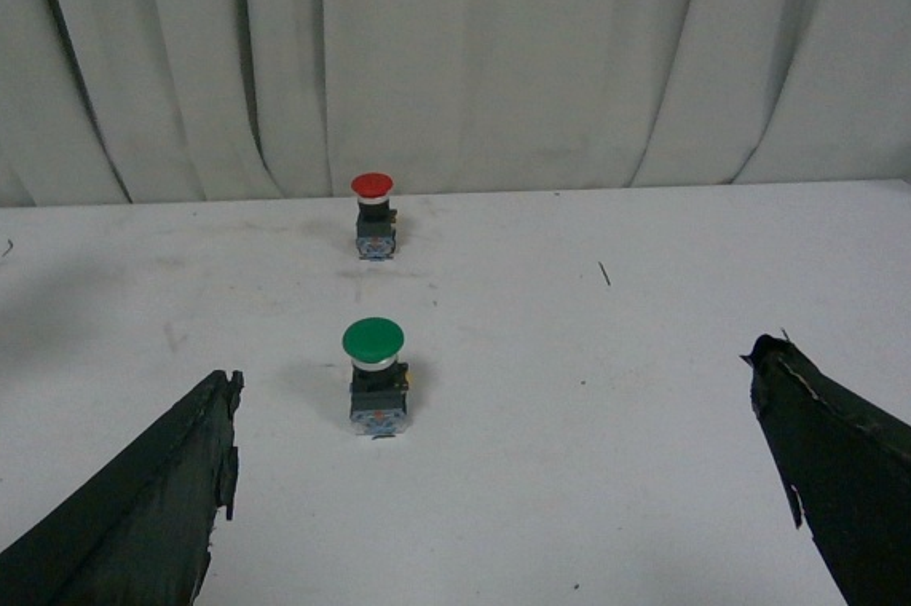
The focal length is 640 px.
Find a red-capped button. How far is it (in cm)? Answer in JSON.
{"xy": [372, 184], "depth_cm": 57.8}
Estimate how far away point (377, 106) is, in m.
0.637
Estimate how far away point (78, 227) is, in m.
0.673
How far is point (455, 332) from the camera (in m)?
0.514
